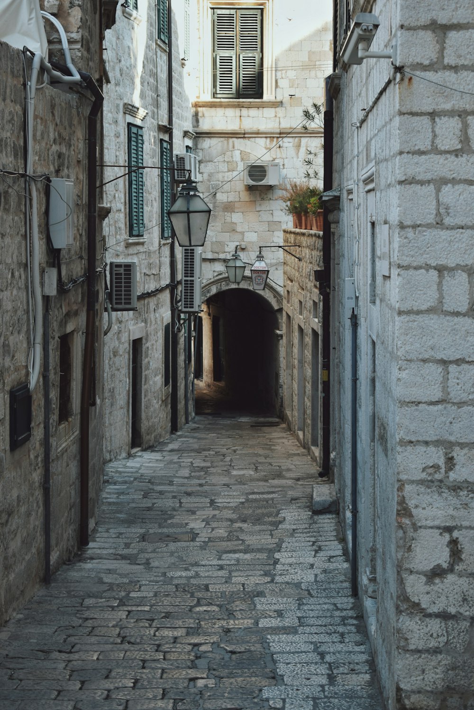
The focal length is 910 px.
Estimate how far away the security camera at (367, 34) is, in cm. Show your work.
Edge pixels: (340, 53), (395, 53)
True size ≈ 29.0 cm
Apparent size = 395 - 340 = 55 px
Depth = focal length · true size / apparent size = 910 · 29.0 / 55 = 479.8 cm
